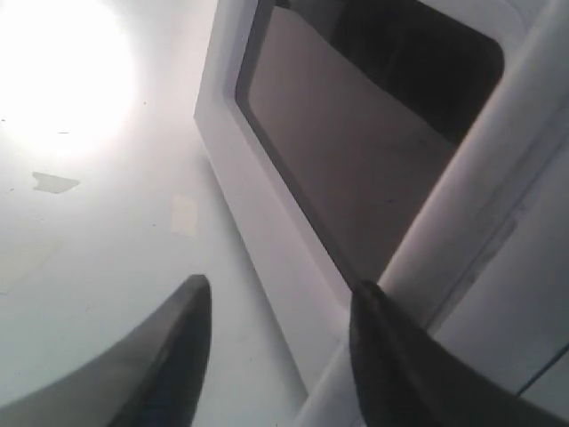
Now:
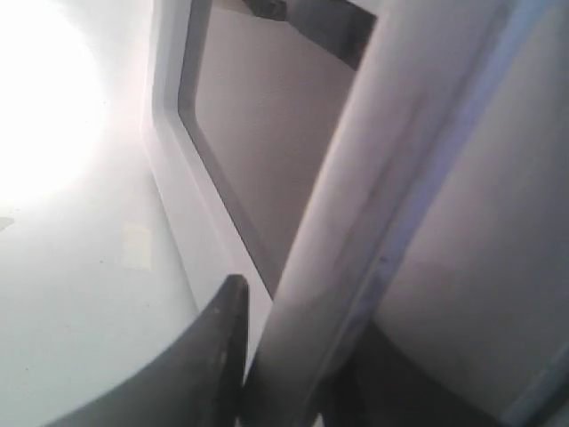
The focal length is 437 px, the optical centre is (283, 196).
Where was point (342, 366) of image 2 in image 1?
on the gripper
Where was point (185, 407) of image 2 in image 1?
on the gripper
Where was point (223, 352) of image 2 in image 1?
on the gripper
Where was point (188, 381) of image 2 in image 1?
on the gripper
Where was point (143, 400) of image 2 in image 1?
on the gripper
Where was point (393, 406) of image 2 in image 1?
on the gripper
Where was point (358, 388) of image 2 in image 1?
on the gripper
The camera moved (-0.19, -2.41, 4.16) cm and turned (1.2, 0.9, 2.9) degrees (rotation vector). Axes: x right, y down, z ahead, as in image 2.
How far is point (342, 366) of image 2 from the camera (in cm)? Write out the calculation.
In image 1: it moves with the camera, so can't triangulate
Depth by eye: about 7.7 cm
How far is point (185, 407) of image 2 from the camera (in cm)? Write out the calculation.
In image 1: it moves with the camera, so can't triangulate
Depth by eye: about 6.1 cm
